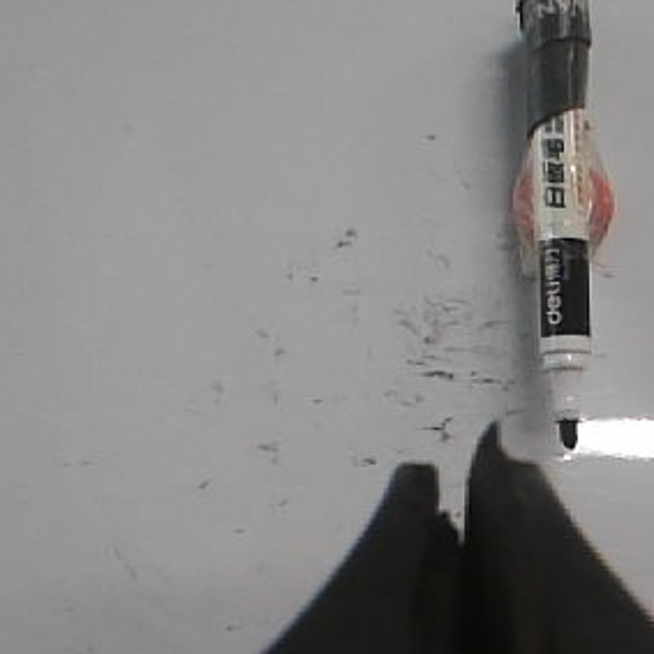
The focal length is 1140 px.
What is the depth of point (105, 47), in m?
0.357
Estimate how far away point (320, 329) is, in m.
0.341
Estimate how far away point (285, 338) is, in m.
0.340
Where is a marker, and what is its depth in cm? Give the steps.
Pixel: (560, 197)
Edge pixels: (514, 212), (613, 212)
Span in the image = 613 − 514 = 99 px
True span ≈ 2.9 cm
Distance = focal length × true span / span in the image = 1140 × 2.9 / 99 = 33.4 cm
